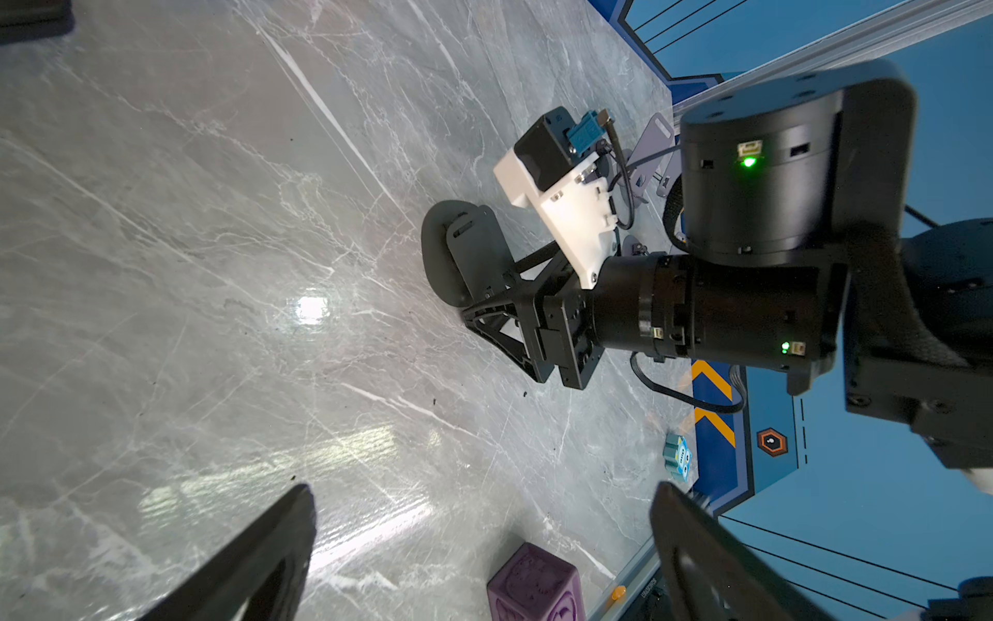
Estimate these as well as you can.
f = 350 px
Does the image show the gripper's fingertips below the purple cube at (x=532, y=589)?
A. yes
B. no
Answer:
B
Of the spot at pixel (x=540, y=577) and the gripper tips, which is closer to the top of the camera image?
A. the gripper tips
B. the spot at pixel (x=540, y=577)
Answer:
A
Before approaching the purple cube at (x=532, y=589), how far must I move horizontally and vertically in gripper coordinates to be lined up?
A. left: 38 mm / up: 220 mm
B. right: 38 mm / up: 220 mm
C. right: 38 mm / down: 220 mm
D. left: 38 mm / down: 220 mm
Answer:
C
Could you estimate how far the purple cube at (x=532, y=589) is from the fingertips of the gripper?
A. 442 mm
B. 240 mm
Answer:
B
